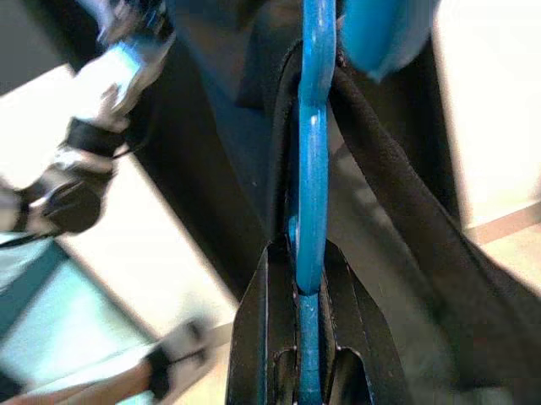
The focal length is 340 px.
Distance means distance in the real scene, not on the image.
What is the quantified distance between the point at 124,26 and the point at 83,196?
181mm

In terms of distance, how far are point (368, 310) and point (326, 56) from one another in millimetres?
53

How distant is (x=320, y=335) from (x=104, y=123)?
36.7 centimetres

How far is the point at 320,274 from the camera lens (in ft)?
0.249

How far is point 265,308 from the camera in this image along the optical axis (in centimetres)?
7.1

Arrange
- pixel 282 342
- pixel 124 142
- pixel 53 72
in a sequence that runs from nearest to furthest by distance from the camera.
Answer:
pixel 282 342 → pixel 124 142 → pixel 53 72

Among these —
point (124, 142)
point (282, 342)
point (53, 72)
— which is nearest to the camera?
point (282, 342)

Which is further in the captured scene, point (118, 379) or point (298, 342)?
point (118, 379)

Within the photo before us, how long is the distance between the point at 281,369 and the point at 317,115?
0.165 ft

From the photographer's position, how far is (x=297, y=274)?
0.076 m

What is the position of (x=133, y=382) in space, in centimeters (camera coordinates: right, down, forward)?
(-39.2, 53.3, 97.7)

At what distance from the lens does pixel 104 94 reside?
35.7cm

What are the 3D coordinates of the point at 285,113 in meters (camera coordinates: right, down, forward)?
(0.004, -0.021, 0.086)

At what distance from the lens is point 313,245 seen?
74 mm

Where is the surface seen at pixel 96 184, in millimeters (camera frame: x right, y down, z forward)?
(-193, -14, 381)

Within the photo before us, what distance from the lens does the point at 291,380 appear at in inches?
2.65

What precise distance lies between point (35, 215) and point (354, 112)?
0.379 metres

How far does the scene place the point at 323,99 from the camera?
0.071 meters

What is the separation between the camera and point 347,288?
7.5 centimetres

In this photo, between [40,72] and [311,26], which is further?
[40,72]

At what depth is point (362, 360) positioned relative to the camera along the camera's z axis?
0.063 meters

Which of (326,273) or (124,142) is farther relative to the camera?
(124,142)
